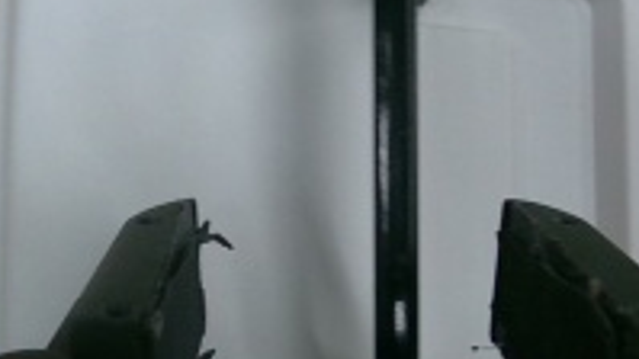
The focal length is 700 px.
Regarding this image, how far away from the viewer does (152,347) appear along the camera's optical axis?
74 millimetres

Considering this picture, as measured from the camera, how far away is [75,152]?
0.446 feet

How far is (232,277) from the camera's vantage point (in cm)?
14.2

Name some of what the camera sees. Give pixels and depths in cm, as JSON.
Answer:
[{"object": "handle", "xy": [396, 123], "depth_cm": 11.6}]

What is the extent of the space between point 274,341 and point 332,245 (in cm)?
2.4

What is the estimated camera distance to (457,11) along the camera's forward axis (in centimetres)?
16.7

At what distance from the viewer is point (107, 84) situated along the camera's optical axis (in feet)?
0.457

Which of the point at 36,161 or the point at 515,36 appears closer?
the point at 36,161

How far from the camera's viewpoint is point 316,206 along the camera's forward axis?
149mm

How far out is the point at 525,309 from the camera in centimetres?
9.4

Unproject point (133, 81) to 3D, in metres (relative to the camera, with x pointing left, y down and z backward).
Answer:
(0.038, -0.020, -0.141)

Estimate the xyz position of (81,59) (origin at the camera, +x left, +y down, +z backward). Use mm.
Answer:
(47, -24, -138)

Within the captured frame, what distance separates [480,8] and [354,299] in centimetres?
7.6

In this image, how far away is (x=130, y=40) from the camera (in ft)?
0.464

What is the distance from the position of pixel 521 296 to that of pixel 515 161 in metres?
0.079

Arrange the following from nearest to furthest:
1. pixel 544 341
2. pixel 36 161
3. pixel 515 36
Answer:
pixel 544 341 < pixel 36 161 < pixel 515 36

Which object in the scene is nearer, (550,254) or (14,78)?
(550,254)
